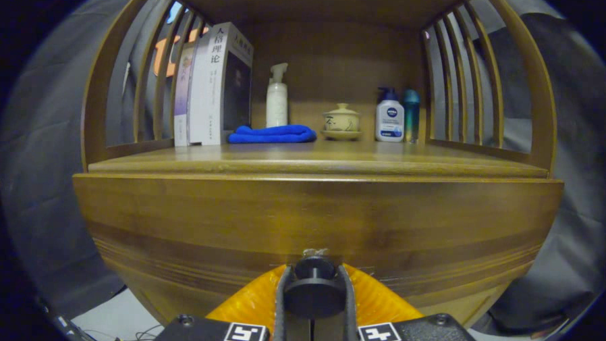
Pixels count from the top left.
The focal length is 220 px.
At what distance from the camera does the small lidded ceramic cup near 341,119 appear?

Approximately 39.8 cm.

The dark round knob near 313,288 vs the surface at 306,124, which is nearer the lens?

The dark round knob near 313,288.

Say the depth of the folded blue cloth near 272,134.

Approximately 34.5 cm.

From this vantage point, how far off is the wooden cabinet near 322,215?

Approximately 13.1 cm.

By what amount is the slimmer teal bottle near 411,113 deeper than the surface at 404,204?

Approximately 30.8 cm.

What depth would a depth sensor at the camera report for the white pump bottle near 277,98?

Approximately 42.8 cm.

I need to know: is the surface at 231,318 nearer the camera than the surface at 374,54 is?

Yep.

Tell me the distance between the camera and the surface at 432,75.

Approximately 39.5 cm.

